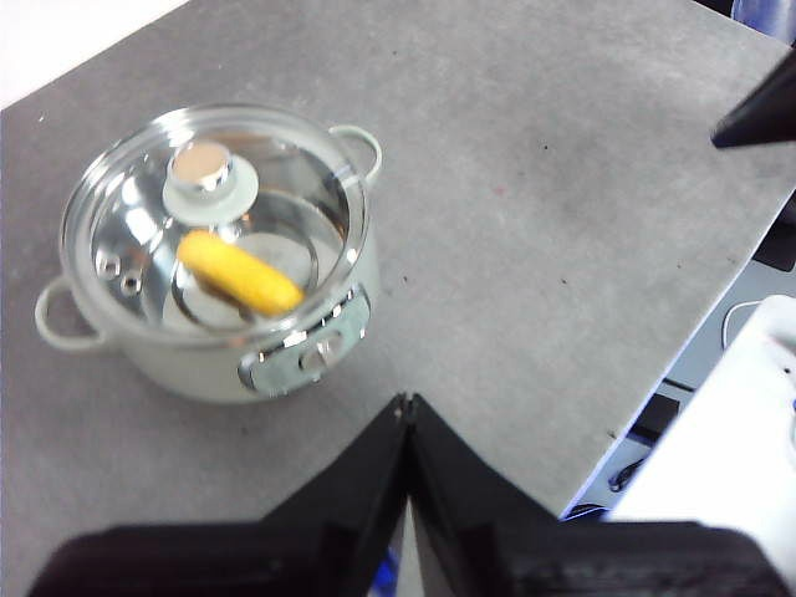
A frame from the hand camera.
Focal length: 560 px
For a two-finger grasp, how wide is the pot @ (187, 367)? Measure in centimetres. -> 25.9 centimetres.
Need depth of the grey table @ (559, 249) from the camera. Measure in centimetres. -> 61.4 centimetres.
